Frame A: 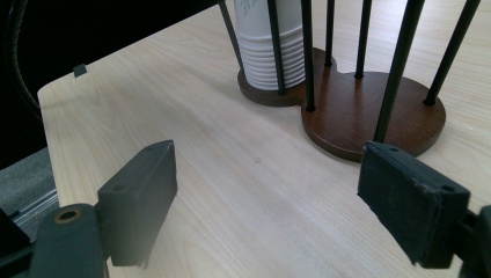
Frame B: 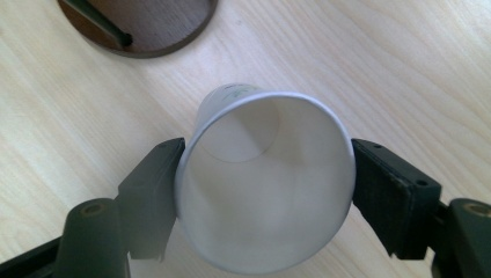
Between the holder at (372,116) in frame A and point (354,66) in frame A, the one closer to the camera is the holder at (372,116) in frame A.
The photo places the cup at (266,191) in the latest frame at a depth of 13 cm.
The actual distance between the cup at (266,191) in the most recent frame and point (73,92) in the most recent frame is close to 14 cm.
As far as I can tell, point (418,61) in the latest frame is 18 cm from the camera.
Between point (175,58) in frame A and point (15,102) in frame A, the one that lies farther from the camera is point (15,102) in frame A.
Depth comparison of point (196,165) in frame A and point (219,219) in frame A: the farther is point (196,165) in frame A.
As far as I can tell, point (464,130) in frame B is 18 cm from the camera.
